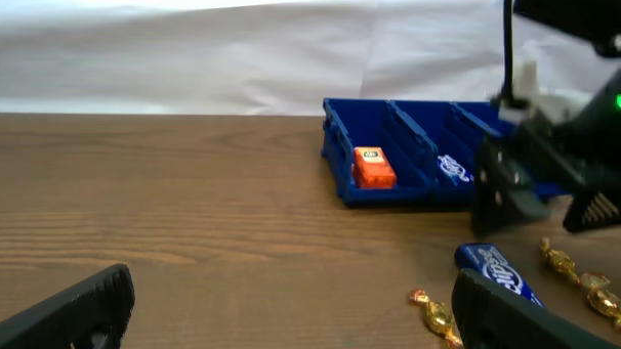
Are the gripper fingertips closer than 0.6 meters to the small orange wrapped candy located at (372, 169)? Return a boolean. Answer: True
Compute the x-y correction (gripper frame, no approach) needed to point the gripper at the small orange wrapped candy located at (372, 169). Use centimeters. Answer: 8.4 centimeters right and 10.6 centimeters down.
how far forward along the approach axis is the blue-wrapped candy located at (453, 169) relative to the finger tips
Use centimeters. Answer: Approximately 33.1 centimeters.
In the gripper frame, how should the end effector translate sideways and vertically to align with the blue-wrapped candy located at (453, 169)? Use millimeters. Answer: 200 millimeters right and 125 millimeters down.
